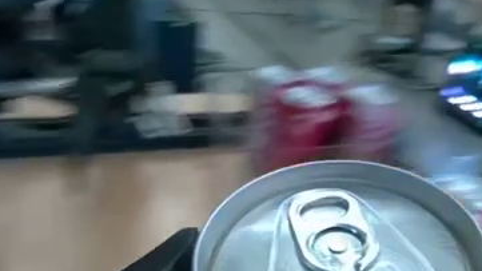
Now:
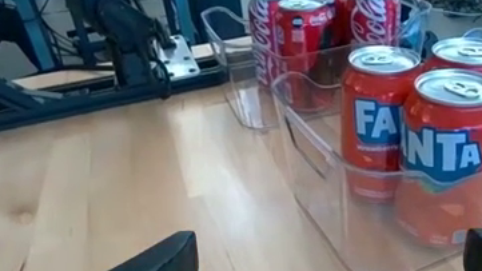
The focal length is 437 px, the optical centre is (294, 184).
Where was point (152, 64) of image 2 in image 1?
[133, 119]
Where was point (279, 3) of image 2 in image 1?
[281, 95]
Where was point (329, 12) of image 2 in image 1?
[328, 114]
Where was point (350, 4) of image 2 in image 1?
[349, 106]
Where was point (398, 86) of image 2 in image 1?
hidden
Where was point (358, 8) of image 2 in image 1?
[356, 112]
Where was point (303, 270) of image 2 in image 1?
out of view
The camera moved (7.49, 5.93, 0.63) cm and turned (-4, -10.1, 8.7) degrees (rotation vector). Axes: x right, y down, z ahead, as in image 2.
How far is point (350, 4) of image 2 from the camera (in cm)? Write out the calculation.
In image 1: (349, 106)
Lens distortion: small
Corrected for the turn = (349, 106) rotated by (4, 10.1, -8.7) degrees = (415, 57)
Parallax in x = 415 - 350 = 65 px
Pixels from centre = 415 - 294 = 121 px
Depth = (focal length * move right - pixels from centre * move ahead) / parallax = (437 * 7.49 - 121 * 0.63) / 65 = (3273.13 - 76.23) / 65 = 3196.9 / 65 = 49.2 cm
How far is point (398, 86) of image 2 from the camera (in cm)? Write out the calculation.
In image 1: hidden, so can't triangulate
Estimated depth ≈ 31.5 cm
